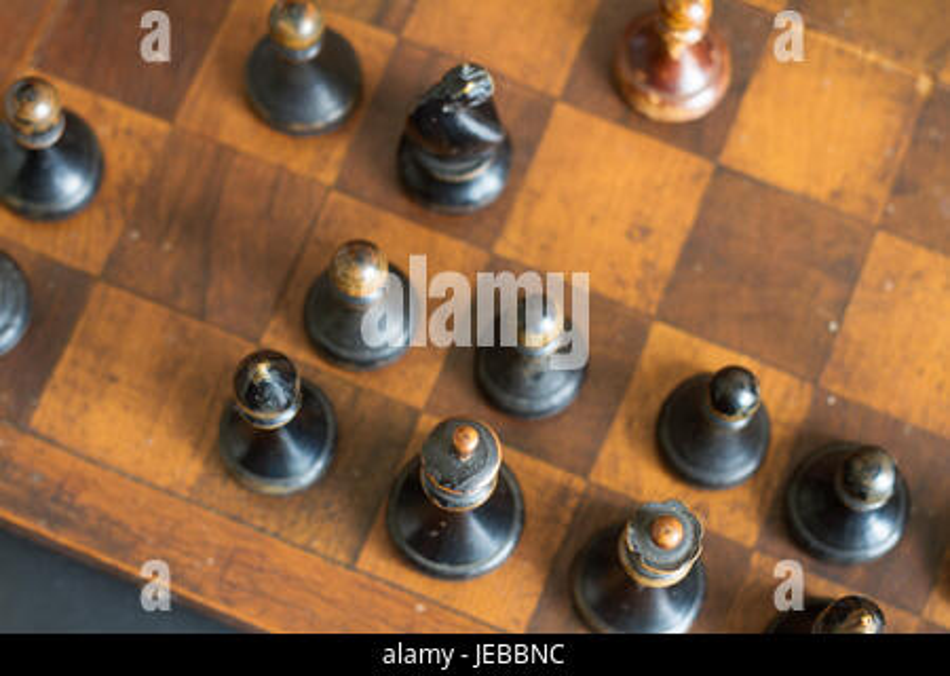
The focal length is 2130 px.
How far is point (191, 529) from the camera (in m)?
0.556
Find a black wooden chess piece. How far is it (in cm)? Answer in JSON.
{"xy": [457, 503], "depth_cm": 52.2}
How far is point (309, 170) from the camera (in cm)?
58.1
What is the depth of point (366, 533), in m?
0.556
